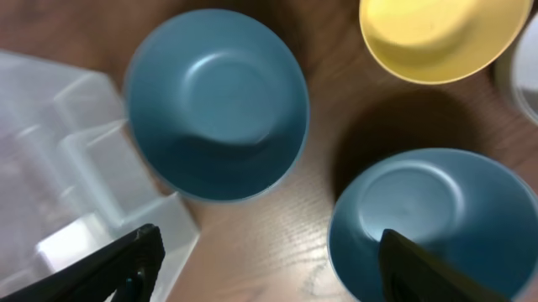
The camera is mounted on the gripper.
How far should I advance the hand so its fingertips are level with the blue-grey bowl at pixel (441, 194)?
The blue-grey bowl at pixel (441, 194): 162 mm.
Sideways, where's the blue-grey bowl at pixel (441, 194) compared to the fingertips?
177 mm right or so.
